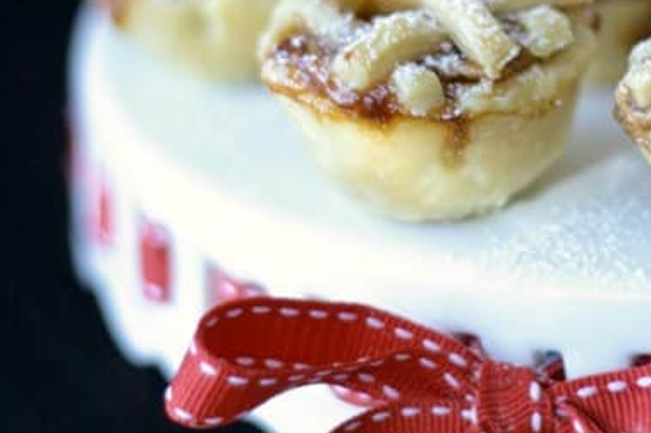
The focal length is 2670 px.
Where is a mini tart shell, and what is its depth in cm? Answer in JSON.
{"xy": [444, 136], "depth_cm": 39.2}
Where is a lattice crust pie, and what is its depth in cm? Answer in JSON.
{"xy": [433, 78], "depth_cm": 39.2}
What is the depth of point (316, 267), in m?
0.397
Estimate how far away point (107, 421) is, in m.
0.536
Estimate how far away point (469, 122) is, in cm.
39.2
